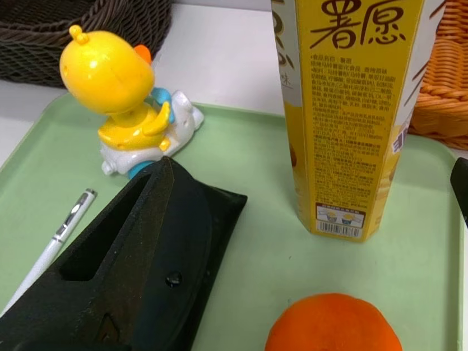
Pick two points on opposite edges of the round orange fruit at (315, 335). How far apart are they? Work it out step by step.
Real span ≈ 6.4 cm
Endpoints: (268, 335), (397, 337)
Apparent span = √((397 − 268)² + (337 − 335)²) = 129 px
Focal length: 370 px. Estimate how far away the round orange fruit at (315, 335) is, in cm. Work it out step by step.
Depth = focal length × real span / apparent span = 370 × 6.4 / 129 = 18.4 cm
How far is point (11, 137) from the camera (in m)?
0.352
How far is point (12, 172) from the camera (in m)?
0.324
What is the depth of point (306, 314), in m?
0.180
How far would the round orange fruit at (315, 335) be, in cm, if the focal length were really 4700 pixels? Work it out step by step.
Depth = focal length × real span / apparent span = 4700 × 6.4 / 129 = 233.2 cm
